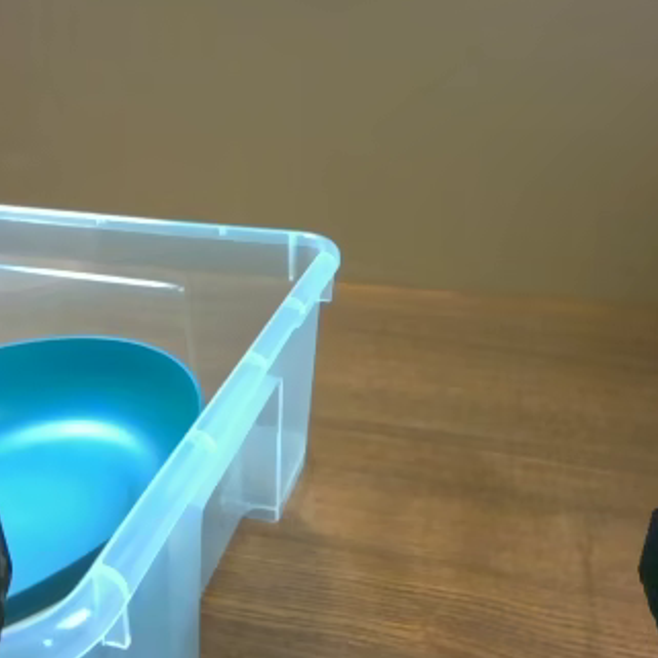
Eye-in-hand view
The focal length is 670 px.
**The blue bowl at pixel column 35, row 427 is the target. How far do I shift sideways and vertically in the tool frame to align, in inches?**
6.9 left, 6.0 down

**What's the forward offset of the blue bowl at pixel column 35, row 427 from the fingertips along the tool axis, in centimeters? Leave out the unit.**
23.7

